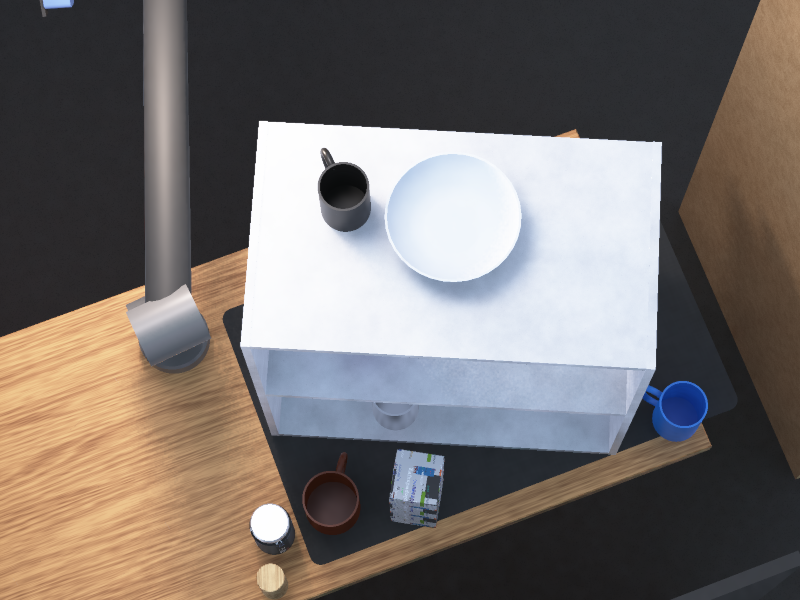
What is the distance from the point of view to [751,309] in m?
3.717

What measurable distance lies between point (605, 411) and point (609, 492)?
3.444ft

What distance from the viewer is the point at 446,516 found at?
307.2 cm

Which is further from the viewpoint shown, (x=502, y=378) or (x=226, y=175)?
(x=226, y=175)

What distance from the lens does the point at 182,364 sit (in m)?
3.105

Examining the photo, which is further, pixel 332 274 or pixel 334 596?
pixel 334 596

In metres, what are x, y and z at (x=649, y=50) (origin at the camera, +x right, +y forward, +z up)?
(0.502, 4.089, 0.502)

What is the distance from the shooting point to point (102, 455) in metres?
3.104

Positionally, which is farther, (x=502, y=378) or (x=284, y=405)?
(x=284, y=405)

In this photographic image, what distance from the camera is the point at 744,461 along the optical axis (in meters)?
3.861

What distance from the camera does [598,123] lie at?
404.8cm

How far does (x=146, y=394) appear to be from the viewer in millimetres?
3129

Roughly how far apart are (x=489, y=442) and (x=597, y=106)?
117.0 cm

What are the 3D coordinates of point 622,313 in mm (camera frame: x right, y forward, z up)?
(283, 2584, -17)

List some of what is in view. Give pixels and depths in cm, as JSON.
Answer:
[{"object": "mug", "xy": [343, 194], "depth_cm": 262.7}, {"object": "box", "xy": [416, 488], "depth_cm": 288.0}]

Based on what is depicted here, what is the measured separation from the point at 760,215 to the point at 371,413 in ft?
2.621

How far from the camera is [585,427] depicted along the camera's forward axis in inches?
121.83

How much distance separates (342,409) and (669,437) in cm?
49.9
